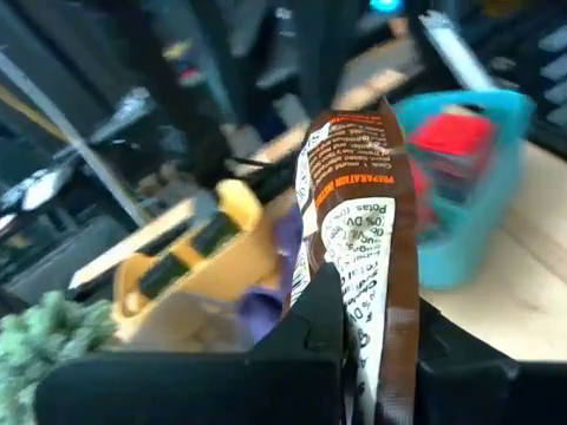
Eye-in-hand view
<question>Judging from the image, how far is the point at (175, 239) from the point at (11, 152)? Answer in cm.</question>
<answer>288.4 cm</answer>
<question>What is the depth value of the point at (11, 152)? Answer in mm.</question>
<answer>2860 mm</answer>
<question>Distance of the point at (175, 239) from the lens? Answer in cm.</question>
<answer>64.8 cm</answer>
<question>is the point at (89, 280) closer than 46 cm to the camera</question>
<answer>no</answer>
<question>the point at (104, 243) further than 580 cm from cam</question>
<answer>no</answer>
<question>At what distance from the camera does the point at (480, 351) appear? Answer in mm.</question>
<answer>58 mm</answer>
